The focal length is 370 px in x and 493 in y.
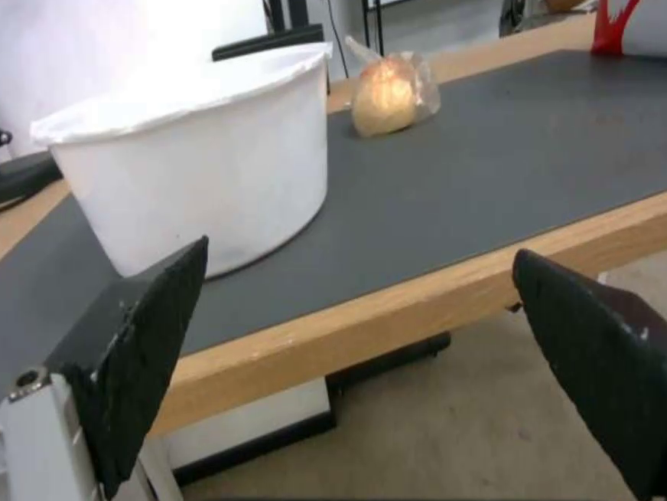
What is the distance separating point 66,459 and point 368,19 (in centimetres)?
293.8

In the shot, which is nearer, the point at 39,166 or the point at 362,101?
the point at 362,101

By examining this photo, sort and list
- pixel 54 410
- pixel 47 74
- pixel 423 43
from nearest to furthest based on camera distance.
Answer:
pixel 54 410 → pixel 47 74 → pixel 423 43

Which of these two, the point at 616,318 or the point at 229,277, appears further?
the point at 229,277

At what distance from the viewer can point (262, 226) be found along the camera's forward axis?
0.891ft

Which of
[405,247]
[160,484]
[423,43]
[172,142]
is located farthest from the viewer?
[423,43]

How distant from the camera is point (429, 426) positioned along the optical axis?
110.9 centimetres

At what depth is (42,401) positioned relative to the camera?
0.219 feet

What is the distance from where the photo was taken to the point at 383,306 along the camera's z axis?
0.23 meters

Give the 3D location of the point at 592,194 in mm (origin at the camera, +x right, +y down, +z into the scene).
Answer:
(192, -31, 277)

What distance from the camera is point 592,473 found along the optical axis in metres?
0.94

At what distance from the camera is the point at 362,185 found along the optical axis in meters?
0.35

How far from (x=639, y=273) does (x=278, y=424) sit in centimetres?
141.5

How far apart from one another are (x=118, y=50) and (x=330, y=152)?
0.53m

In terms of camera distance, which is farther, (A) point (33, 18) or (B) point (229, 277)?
(A) point (33, 18)

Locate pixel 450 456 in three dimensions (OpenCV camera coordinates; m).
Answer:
(0.327, 0.430, 1.030)

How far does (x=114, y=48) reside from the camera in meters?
0.71

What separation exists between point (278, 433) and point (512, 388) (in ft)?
2.41

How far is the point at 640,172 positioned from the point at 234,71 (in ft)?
1.22

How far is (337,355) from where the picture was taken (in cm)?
23.5

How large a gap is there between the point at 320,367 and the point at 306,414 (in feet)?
3.14

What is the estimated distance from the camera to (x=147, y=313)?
0.09 meters

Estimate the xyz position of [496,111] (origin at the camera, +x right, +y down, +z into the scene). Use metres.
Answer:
(0.196, -0.126, 0.451)
